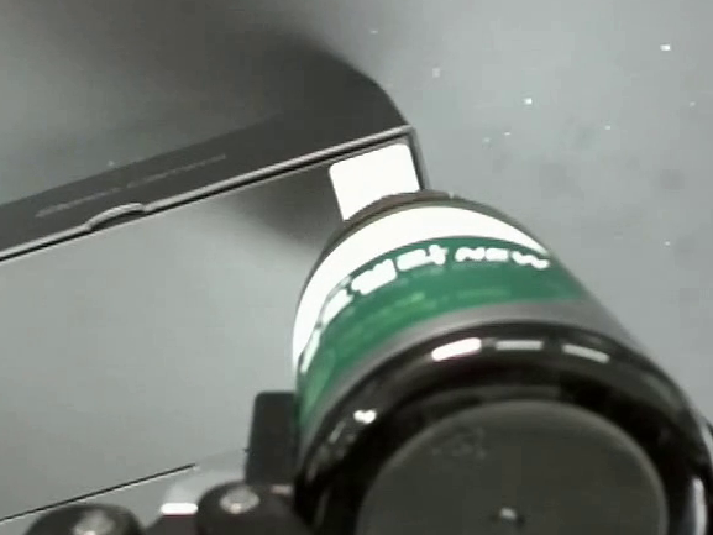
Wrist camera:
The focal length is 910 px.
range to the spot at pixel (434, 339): 14 cm
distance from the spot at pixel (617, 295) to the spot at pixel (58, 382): 24 cm
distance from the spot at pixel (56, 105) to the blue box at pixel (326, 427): Blue box not found
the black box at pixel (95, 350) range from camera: 31 cm
